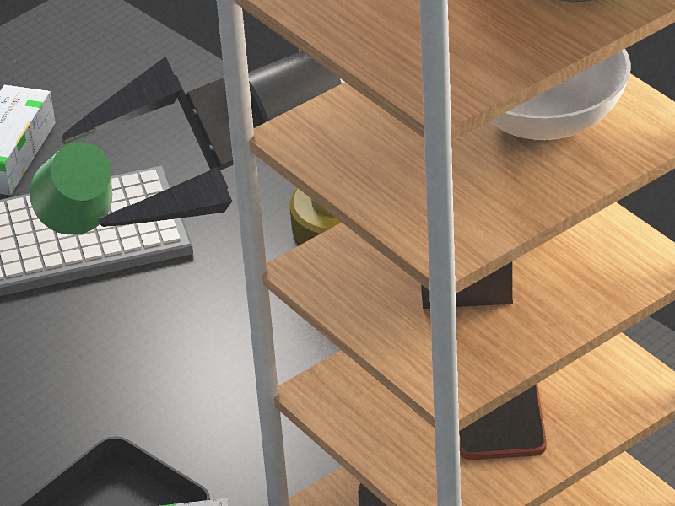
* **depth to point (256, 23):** 3.9 m
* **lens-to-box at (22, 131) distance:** 2.4 m
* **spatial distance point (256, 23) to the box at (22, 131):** 1.6 m
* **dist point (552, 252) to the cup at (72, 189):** 0.4 m
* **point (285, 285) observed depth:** 1.8 m
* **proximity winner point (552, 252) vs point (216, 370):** point (552, 252)
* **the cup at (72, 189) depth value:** 1.9 m
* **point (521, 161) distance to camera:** 1.7 m
